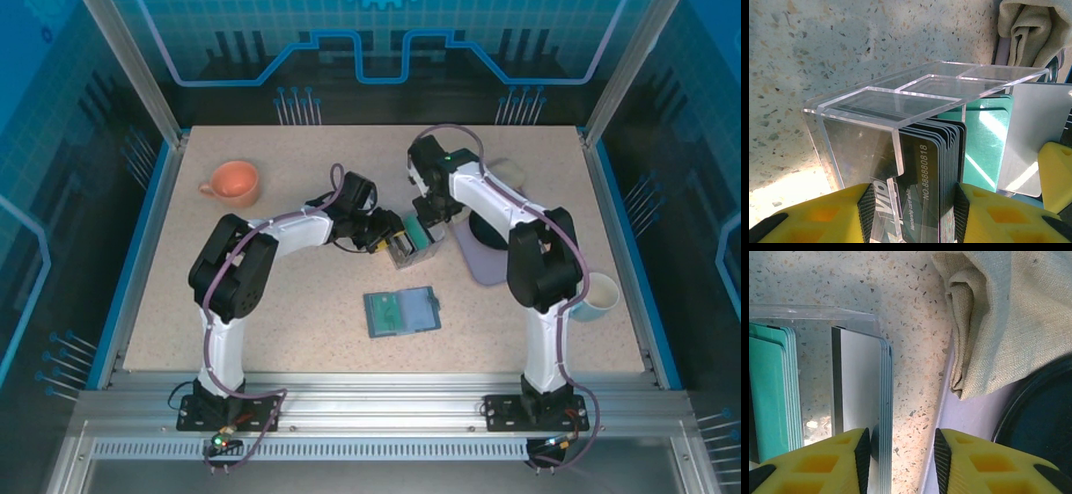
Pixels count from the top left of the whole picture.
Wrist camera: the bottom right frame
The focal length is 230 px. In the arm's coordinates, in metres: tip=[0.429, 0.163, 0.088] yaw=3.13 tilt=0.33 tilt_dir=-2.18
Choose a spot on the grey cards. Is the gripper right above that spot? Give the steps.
Grey cards: at (859, 380)
Where the gripper would land: (881, 382)
Gap right in the picture ≈ -0.015 m
Gap up in the picture ≈ 0.021 m
Picture right, in the arm's axes = (cos(yaw), sin(yaw)) = (cos(3.13), sin(3.13)) = (-1.000, 0.012)
Picture up, in the arm's axes = (-sin(yaw), cos(yaw)) = (-0.012, -1.000)
Move = gap right * picture right + gap up * picture up = -0.015 * (-1.000, 0.012) + 0.021 * (-0.012, -1.000) = (0.015, -0.021) m
New position = tip + move = (0.429, 0.163) + (0.015, -0.021) = (0.444, 0.142) m
Length of the move = sqrt(0.015^2 + (-0.021)^2) = 0.026 m
Lined up (within 0.02 m)? 0.026 >= 0.02, so no
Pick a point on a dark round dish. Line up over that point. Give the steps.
Dark round dish: at (1046, 410)
Where the gripper would land: (881, 382)
Gap right in the picture ≈ 0.127 m
Gap up in the picture ≈ -0.028 m
Picture right, in the arm's axes = (cos(yaw), sin(yaw)) = (cos(3.13), sin(3.13)) = (-1.000, 0.012)
Picture up, in the arm's axes = (-sin(yaw), cos(yaw)) = (-0.012, -1.000)
Move = gap right * picture right + gap up * picture up = 0.127 * (-1.000, 0.012) + (-0.028) * (-0.012, -1.000) = (-0.127, 0.030) m
New position = tip + move = (0.429, 0.163) + (-0.127, 0.030) = (0.302, 0.193) m
Length of the move = sqrt((-0.127)^2 + 0.030^2) = 0.130 m
Already lined up (within 0.02 m)? 0.130 >= 0.02, so no
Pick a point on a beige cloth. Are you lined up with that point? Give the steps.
Beige cloth: at (1017, 291)
Where the gripper would land: (881, 382)
Gap right in the picture ≈ 0.085 m
Gap up in the picture ≈ 0.061 m
Picture right, in the arm's axes = (cos(yaw), sin(yaw)) = (cos(3.13), sin(3.13)) = (-1.000, 0.012)
Picture up, in the arm's axes = (-sin(yaw), cos(yaw)) = (-0.012, -1.000)
Move = gap right * picture right + gap up * picture up = 0.085 * (-1.000, 0.012) + 0.061 * (-0.012, -1.000) = (-0.086, -0.060) m
New position = tip + move = (0.429, 0.163) + (-0.086, -0.060) = (0.343, 0.103) m
Length of the move = sqrt((-0.086)^2 + (-0.060)^2) = 0.105 m
Lined up (within 0.02 m)? 0.105 >= 0.02, so no
